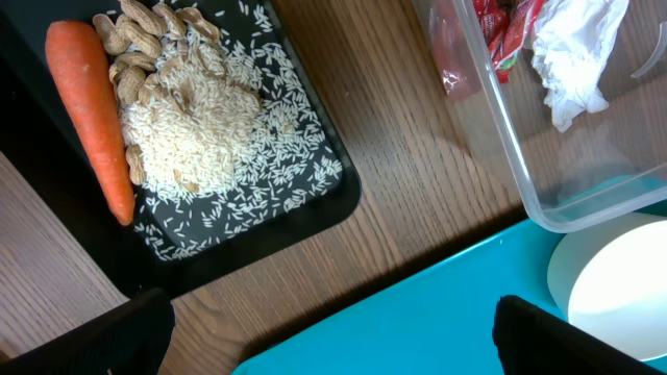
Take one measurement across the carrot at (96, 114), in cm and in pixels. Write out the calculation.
Physical size ≈ 12.6 cm
Opposite edges: (62, 21), (133, 211)
Size in the image = sqrt((133 - 62)^2 + (211 - 21)^2) = 203 px
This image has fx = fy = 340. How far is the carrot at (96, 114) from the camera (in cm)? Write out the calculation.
Depth = focal length * physical size / size in the image = 340 * 12.6 / 203 = 21.1 cm
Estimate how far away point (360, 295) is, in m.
0.294
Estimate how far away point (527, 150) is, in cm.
25.8
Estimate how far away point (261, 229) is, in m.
0.264
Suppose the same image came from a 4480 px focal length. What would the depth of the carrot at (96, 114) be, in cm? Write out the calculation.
Depth = focal length * physical size / size in the image = 4480 * 12.6 / 203 = 278.1 cm
